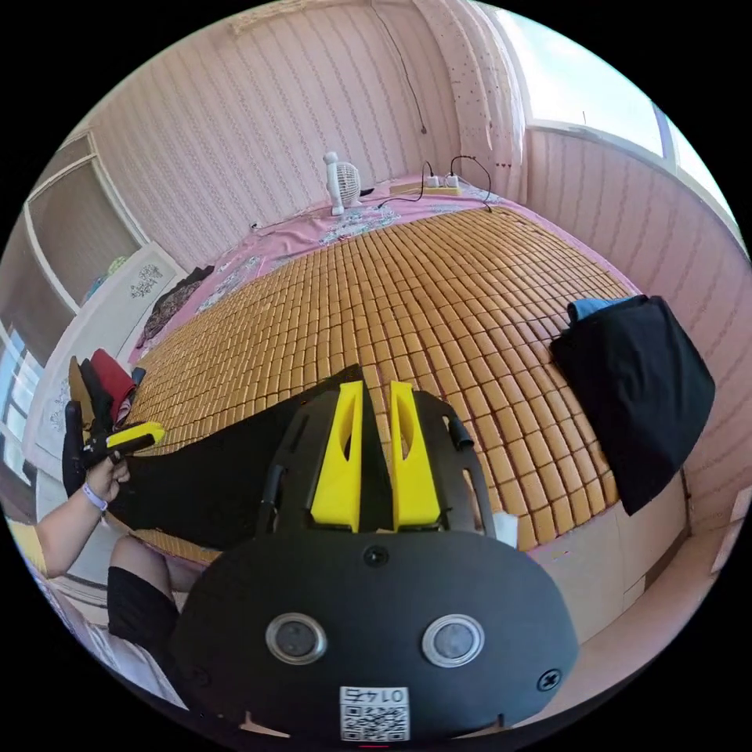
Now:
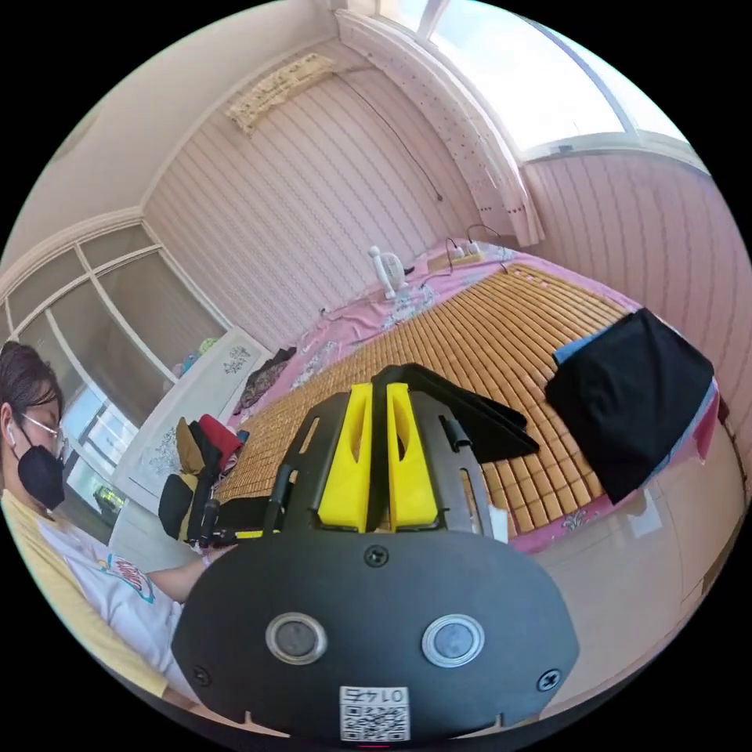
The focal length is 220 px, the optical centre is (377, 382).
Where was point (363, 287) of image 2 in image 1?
[307, 204]
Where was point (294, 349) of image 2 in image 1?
[211, 268]
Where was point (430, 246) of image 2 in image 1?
[396, 175]
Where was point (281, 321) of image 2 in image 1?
[204, 236]
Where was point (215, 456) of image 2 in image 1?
[104, 403]
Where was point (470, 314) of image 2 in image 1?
[442, 240]
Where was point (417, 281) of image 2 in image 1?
[375, 202]
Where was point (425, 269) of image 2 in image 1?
[386, 193]
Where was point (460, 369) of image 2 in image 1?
[426, 297]
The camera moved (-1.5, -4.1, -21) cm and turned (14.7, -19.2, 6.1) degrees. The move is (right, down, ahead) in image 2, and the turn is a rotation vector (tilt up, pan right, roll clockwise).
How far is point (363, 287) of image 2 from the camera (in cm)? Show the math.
Same point in image 1: (307, 204)
Lens distortion: too large to triangulate
Estimated depth ≈ 205.7 cm
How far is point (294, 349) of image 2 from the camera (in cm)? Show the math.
Same point in image 1: (211, 268)
Lens distortion: too large to triangulate
Estimated depth ≈ 191.8 cm
